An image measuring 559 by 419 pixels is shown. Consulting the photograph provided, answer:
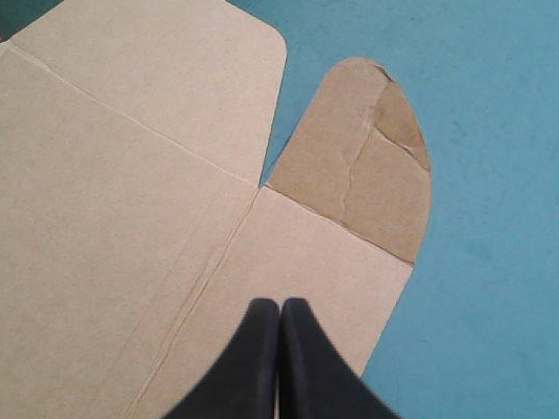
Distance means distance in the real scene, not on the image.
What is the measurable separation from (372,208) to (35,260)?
0.640 ft

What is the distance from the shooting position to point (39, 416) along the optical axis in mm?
276

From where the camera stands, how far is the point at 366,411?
0.076 metres

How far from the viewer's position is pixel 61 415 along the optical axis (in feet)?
0.906

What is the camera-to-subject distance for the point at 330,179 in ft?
1.015

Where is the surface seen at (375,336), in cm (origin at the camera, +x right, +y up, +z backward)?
(5.3, -7.0, -28.8)

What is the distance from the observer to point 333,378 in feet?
0.279

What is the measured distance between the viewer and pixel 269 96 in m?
0.321

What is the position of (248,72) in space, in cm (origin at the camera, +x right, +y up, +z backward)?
(-2.0, 8.6, -32.5)

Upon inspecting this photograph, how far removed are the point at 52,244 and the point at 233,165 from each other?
0.113m

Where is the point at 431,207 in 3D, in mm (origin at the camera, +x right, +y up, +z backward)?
(89, 1, -306)

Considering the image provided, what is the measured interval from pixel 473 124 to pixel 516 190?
0.047m

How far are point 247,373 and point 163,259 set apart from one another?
0.717 ft

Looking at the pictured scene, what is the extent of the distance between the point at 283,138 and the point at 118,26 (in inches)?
5.09

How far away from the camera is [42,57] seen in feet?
1.064

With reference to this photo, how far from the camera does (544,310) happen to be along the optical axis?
293 mm

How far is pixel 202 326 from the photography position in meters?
0.288

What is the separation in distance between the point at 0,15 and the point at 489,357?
0.360 m
